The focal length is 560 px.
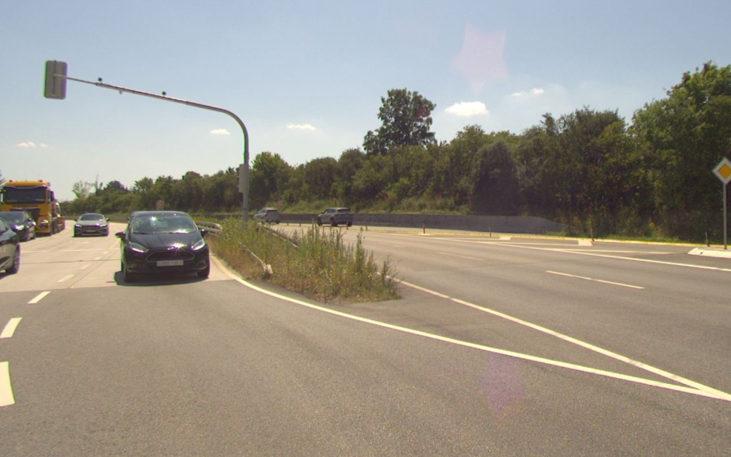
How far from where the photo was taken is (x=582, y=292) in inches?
377

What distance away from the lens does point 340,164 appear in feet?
204

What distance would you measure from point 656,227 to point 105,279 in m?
28.3

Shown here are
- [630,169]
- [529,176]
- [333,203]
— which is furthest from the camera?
[333,203]

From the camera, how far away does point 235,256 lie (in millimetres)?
16098

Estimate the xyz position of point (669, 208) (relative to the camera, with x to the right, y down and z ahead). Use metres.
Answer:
(17.89, -1.09, 31.43)

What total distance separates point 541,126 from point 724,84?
35.2 feet

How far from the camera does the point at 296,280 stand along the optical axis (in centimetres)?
1168

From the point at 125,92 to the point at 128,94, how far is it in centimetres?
11

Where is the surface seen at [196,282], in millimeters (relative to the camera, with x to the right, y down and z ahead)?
(-3520, 1089, 12415)

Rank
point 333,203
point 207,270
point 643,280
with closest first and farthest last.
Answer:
point 643,280
point 207,270
point 333,203

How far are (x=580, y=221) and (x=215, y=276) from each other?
26.7 metres

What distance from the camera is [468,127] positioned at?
143 ft

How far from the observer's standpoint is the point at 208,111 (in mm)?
22186

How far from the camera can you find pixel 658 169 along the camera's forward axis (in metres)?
33.4

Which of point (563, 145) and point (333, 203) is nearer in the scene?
point (563, 145)

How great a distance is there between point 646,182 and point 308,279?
29.5m

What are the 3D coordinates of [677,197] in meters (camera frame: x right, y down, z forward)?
(18.06, -1.71, 30.79)

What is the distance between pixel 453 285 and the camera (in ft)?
36.2

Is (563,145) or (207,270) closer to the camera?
(207,270)

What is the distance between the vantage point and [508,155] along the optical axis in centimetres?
3973

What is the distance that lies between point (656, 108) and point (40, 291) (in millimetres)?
31332

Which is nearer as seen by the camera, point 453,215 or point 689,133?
point 689,133
